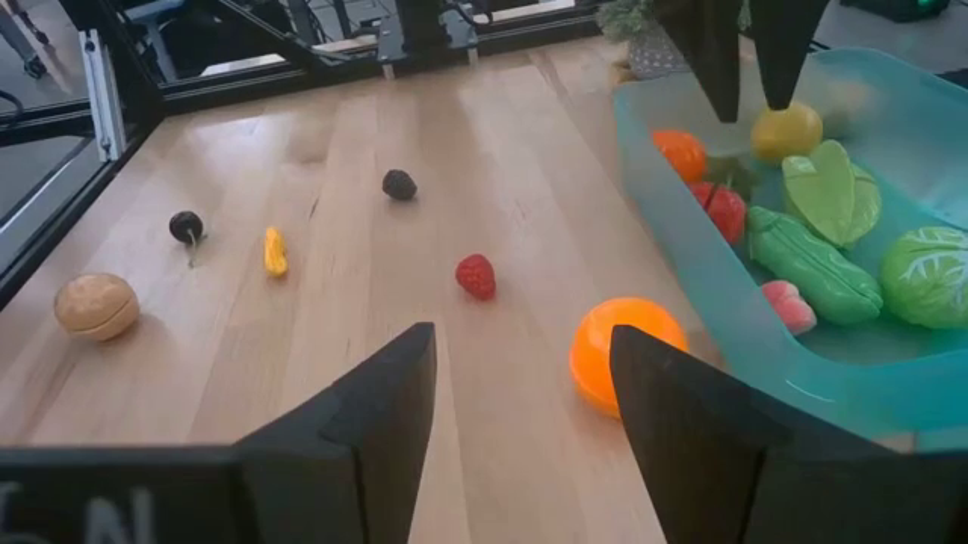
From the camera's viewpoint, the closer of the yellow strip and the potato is the potato.
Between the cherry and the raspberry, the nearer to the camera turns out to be the raspberry.
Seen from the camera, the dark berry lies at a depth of 0.39 m.
